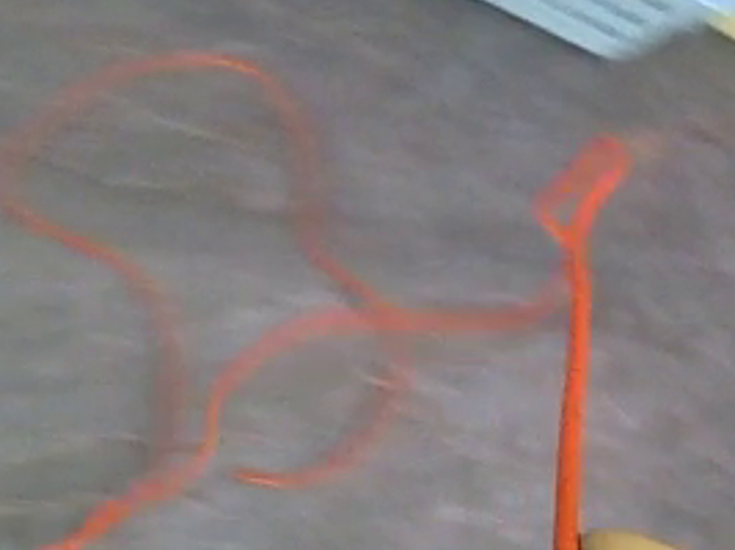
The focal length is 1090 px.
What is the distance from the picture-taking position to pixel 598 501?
0.389m

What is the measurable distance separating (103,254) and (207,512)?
3.28 inches

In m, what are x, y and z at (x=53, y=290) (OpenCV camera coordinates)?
(-0.090, 0.004, 0.336)

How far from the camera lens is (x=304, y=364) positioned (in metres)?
0.359

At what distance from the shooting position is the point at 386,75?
1.274 ft

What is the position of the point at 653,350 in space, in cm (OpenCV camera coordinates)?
(11.0, 3.0, 41.0)

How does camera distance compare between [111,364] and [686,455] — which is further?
[686,455]

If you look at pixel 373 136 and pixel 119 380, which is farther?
pixel 373 136

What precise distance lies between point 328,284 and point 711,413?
0.163 meters

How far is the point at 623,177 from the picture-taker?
1.374ft

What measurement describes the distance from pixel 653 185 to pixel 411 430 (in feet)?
0.470

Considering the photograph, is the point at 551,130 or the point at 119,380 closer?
the point at 119,380

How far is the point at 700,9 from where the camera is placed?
359 mm

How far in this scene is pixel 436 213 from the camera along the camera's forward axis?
38.6 cm

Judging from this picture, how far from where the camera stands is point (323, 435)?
35.8 cm

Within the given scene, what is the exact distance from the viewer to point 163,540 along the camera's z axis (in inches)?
13.20

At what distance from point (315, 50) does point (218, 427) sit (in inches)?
5.16

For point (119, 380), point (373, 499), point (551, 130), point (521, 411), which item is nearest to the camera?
point (119, 380)

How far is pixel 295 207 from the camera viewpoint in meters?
0.368

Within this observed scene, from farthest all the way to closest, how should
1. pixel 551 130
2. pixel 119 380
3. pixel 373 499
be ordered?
pixel 551 130 → pixel 373 499 → pixel 119 380

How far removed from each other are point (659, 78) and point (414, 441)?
18.4 cm

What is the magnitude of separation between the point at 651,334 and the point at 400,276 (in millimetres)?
106

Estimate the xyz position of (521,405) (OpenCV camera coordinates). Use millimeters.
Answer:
(55, 46, 385)
